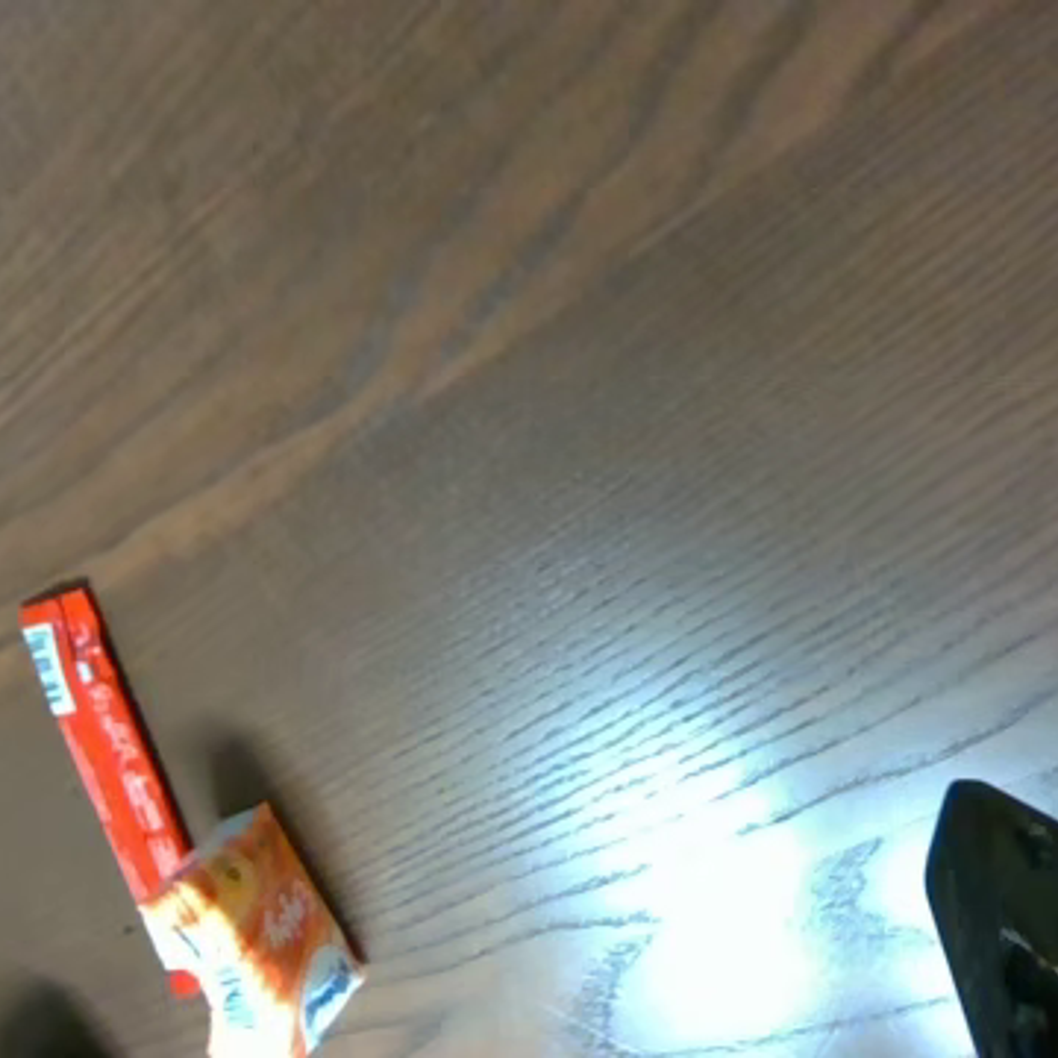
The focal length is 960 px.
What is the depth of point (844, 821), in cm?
28.0
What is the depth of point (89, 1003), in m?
0.385
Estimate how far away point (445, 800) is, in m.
0.317
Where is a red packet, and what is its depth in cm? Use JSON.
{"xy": [83, 689], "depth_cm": 33.8}
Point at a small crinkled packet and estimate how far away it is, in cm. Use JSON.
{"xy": [242, 924], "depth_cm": 29.6}
